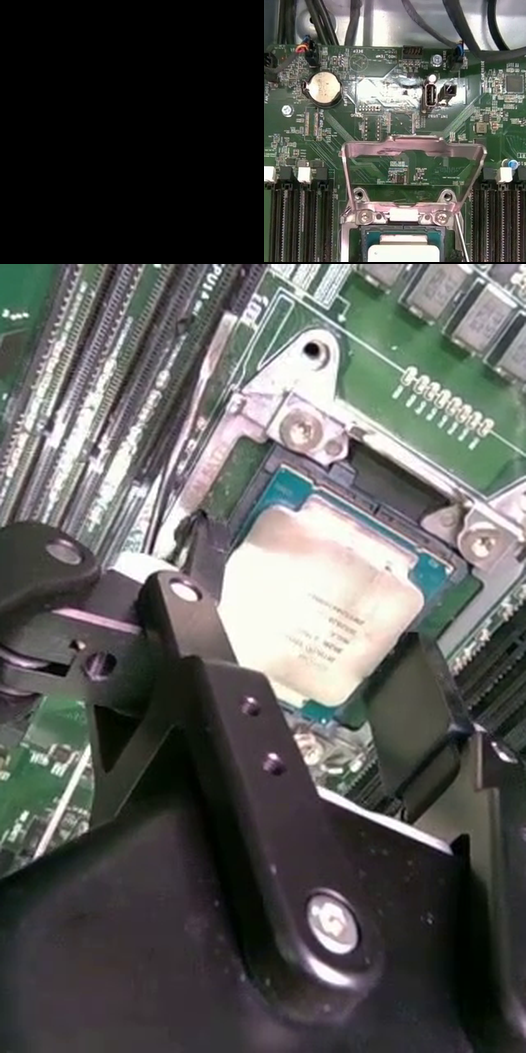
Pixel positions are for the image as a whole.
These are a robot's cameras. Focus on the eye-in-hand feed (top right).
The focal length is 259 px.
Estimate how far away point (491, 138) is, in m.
0.167
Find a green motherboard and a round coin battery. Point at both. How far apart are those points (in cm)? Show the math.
Green motherboard: pixel (506, 117), depth ≈ 16.8 cm
Round coin battery: pixel (324, 88), depth ≈ 16.1 cm
Gap across the image ≈ 11.9 cm
Depth gap = 16.8 − 16.1 = 0.7 cm
Total distance = √(gap across the image² + depth gap²) = √(11.9² + 0.7²) = 11.9 cm
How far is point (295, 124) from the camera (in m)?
0.164
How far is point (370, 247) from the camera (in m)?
0.153
